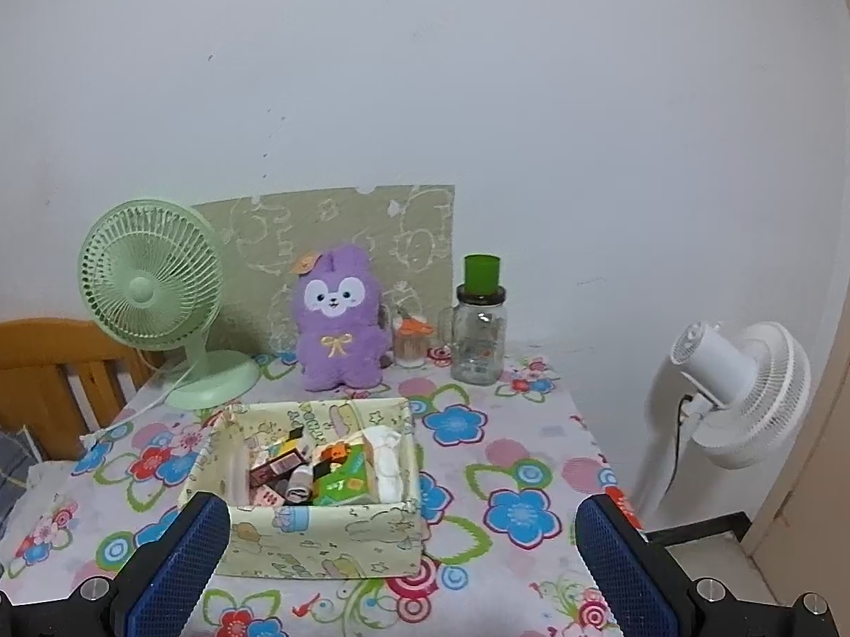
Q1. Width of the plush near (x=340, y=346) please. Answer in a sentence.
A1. The width across the plush near (x=340, y=346) works out to 12.7 centimetres.

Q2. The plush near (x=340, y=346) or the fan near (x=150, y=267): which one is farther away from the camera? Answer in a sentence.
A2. Of the plush near (x=340, y=346) and the fan near (x=150, y=267), the more remote from the camera is the plush.

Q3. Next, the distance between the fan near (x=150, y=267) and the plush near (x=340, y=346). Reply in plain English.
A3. Straight-line distance, the fan near (x=150, y=267) to the plush near (x=340, y=346): 29.2 centimetres.

